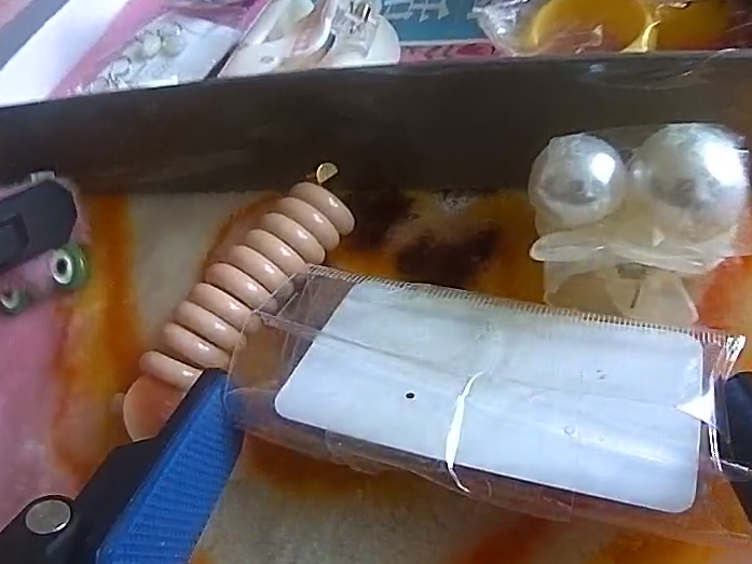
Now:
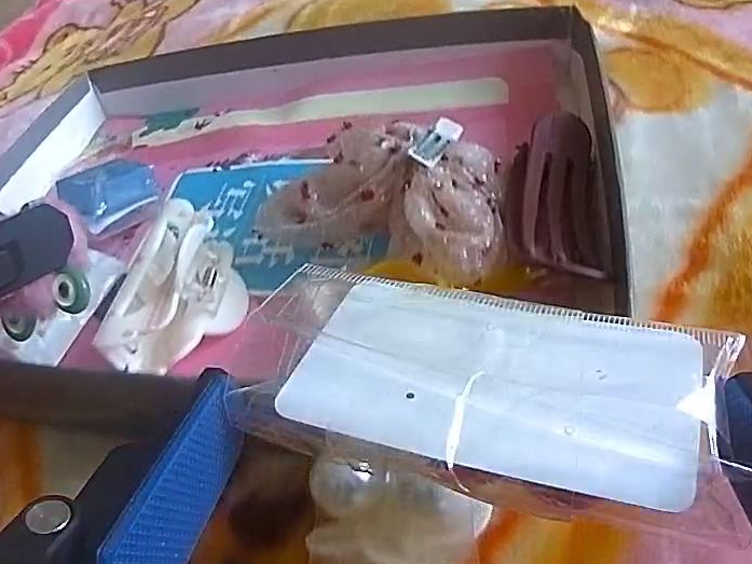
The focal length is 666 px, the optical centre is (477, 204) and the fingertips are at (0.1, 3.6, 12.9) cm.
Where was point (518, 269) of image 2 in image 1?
[719, 6]
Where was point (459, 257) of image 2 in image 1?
out of view
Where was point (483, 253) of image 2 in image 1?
out of view
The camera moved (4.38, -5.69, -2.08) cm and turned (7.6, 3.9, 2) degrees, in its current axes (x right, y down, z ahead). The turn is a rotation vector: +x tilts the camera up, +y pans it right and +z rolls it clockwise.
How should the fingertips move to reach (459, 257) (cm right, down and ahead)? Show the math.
Same point in image 1: out of view, so can't triangulate
Depth ≈ 20.0 cm
Right of the camera = (x - centre x) × depth / focal length = (459 - 477) × 20.0 / 666 = -0.5 cm
Down from the camera = (y - centre y) × depth / focal length = (257 - 204) × 20.0 / 666 = 1.6 cm
Offset = (right, down, depth) - fingertips = (-0.5, 1.6, 20.0) - (0.1, 3.6, 12.9) = (-0.6, -2.0, 7.1) cm
If I closed now, would that point be between the fingertips? no
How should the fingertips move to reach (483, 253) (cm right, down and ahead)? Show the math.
Same point in image 1: out of view, so can't triangulate
Depth ≈ 20.3 cm
Right of the camera = (x - centre x) × depth / focal length = (483 - 477) × 20.3 / 666 = 0.2 cm
Down from the camera = (y - centre y) × depth / focal length = (253 - 204) × 20.3 / 666 = 1.5 cm
Offset = (right, down, depth) - fingertips = (0.2, 1.5, 20.3) - (0.1, 3.6, 12.9) = (0.1, -2.1, 7.4) cm
If I closed now, would that point be between the fingertips? no
